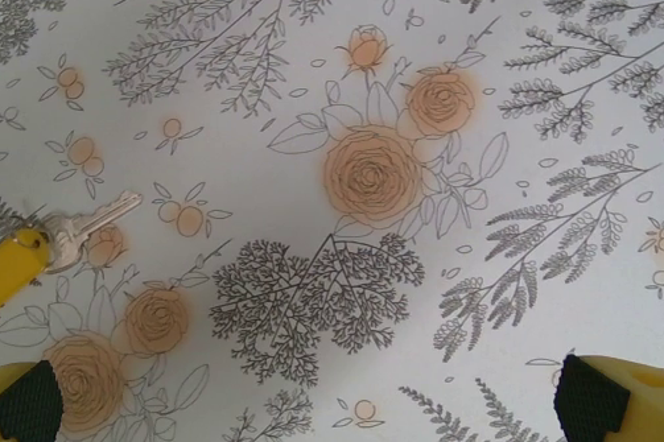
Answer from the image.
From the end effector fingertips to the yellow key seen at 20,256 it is 0.173 meters.
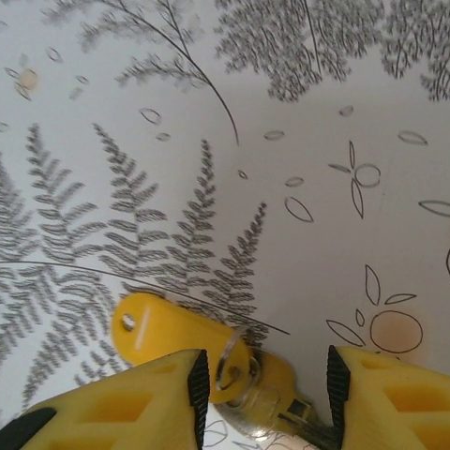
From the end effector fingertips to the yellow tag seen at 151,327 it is 0.039 meters.
